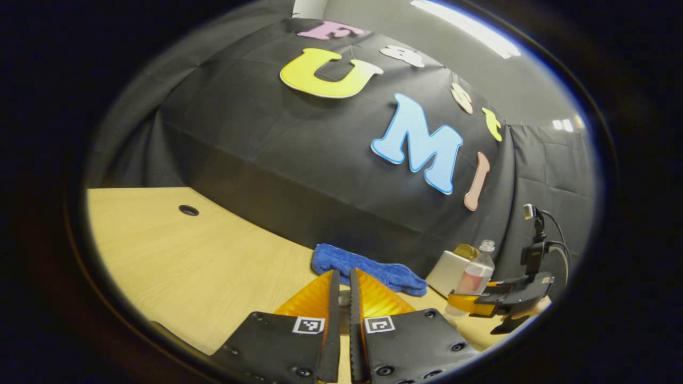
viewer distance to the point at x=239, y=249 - 0.292 meters
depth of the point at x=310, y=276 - 0.329 meters
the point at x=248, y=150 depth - 0.439 meters
